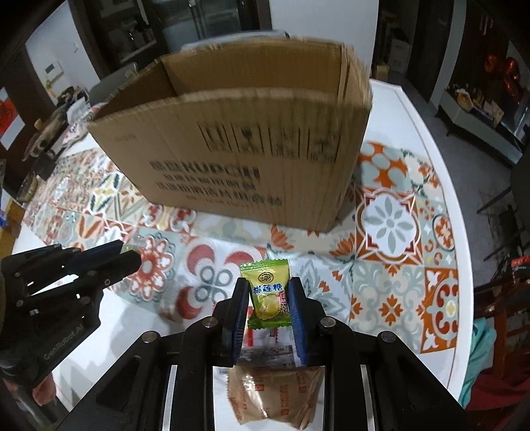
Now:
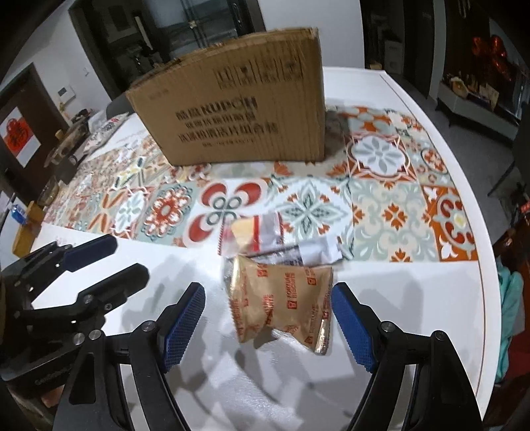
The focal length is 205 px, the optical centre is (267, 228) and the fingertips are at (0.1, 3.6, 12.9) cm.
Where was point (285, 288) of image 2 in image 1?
[279, 400]
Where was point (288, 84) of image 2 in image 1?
[311, 165]
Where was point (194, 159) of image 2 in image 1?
[176, 204]
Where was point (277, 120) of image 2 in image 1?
[284, 195]
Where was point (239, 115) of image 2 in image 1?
[234, 182]
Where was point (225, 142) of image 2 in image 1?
[213, 200]
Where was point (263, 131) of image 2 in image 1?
[263, 202]
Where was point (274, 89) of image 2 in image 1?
[288, 165]
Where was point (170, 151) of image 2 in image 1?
[146, 191]
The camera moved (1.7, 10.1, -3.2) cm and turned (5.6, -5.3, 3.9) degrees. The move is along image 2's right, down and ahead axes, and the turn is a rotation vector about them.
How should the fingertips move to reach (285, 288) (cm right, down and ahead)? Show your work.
In image 1: (279, 400)
Lens distortion: too large to triangulate
Depth by eye ≈ 13.3 cm
Right of the camera ≈ 1.2 cm
Down from the camera ≈ 4.1 cm
Offset = (right, down, depth) - fingertips = (1.2, 4.1, 13.3) - (0.1, 3.6, 12.9) = (1.1, 0.5, 0.4) cm
Between the fingers? yes
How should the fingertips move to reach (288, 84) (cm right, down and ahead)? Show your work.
In image 1: (311, 165)
Lens distortion: too large to triangulate
Depth by eye ≈ 15.1 cm
Right of the camera ≈ 1.9 cm
Down from the camera ≈ -13.0 cm
Offset = (right, down, depth) - fingertips = (1.9, -13.0, 15.1) - (0.1, 3.6, 12.9) = (1.8, -16.6, 2.2) cm
Between the fingers? no
